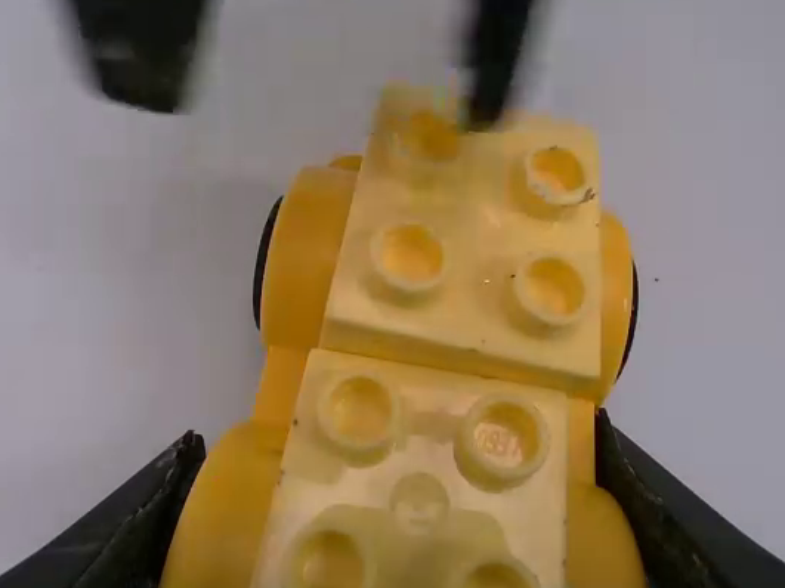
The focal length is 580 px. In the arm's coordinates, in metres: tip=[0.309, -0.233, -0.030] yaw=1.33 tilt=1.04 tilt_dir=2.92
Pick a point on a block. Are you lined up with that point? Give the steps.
Block: at (419, 495)
Going straight down, the gripper lands at: (377, 466)
Gap right in the picture ≈ 0.006 m
Gap up in the picture ≈ -0.011 m
Picture right, in the arm's axes = (cos(yaw), sin(yaw)) = (cos(1.33), sin(1.33)) = (0.238, 0.971)
Picture up, in the arm's axes = (-sin(yaw), cos(yaw)) = (-0.971, 0.238)
Move = gap right × picture right + gap up × picture up = 0.006 × (0.238, 0.971) + (-0.011) × (-0.971, 0.238) = (0.012, 0.003) m
New position = tip + move = (0.309, -0.233) + (0.012, 0.003) = (0.321, -0.230) m
Distance to move = √(0.012² + 0.003²) = 0.012 m
Lined up (within 0.02 m)? 0.012 < 0.02, so yes
